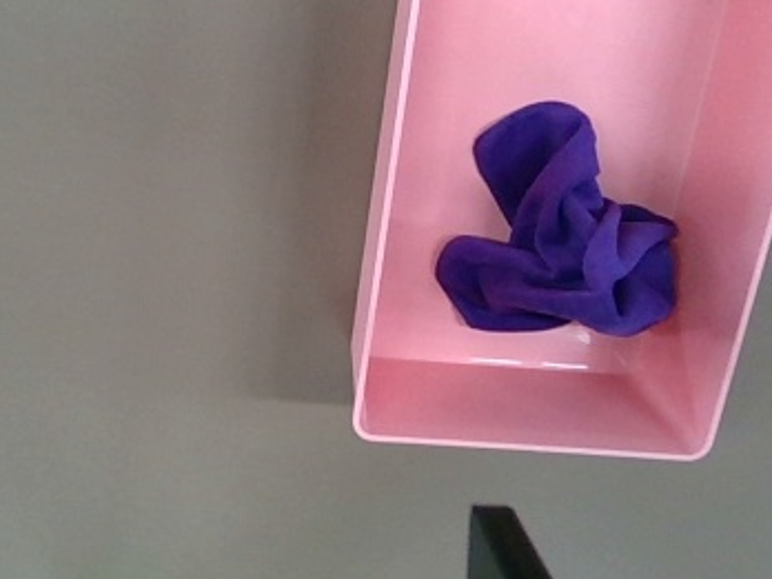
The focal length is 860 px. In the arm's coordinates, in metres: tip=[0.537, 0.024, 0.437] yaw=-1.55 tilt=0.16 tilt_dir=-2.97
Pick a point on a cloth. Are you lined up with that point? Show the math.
Cloth: at (560, 258)
Spot straight below the gripper: (243, 122)
Gap right in the image ~ 0.199 m
Gap up in the image ~ -0.078 m
Image right, in the arm's axes = (cos(yaw), sin(yaw)) = (cos(-1.55), sin(-1.55)) = (0.021, -1.000)
Image up, in the arm's axes = (-sin(yaw), cos(yaw)) = (1.000, 0.021)
Move = gap right * image right + gap up * image up = 0.199 * (0.021, -1.000) + (-0.078) * (1.000, 0.021) = (-0.074, -0.201) m
Target = tip + move = (0.537, 0.024) + (-0.074, -0.201) = (0.463, -0.177) m
Length of the move = sqrt((-0.074)**2 + (-0.201)**2) = 0.214 m
Lined up (within 0.02 m)? 0.214 >= 0.02, so no
